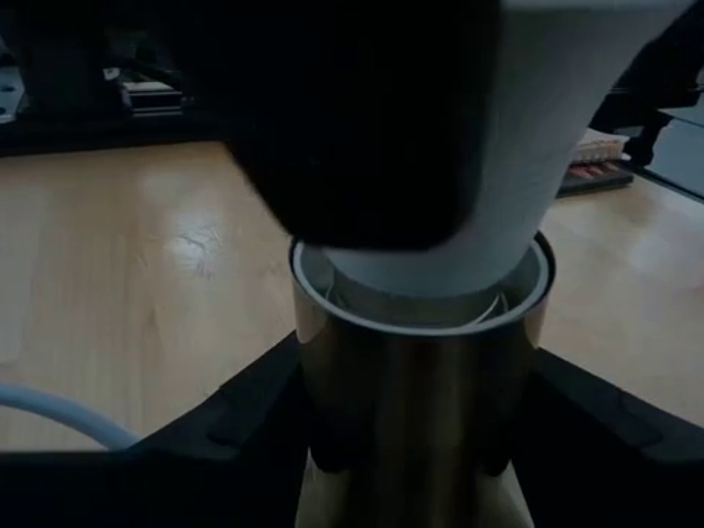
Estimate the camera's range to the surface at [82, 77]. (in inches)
Close to 11.7 inches.

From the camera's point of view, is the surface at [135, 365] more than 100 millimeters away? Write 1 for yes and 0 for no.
1

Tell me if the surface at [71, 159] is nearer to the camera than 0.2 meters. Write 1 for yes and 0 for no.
0

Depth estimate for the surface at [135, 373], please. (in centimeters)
15.5 centimeters or so.

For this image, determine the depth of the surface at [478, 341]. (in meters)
Approximately 0.063 meters.

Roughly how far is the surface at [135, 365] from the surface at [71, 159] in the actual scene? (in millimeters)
Roughly 196 millimeters.

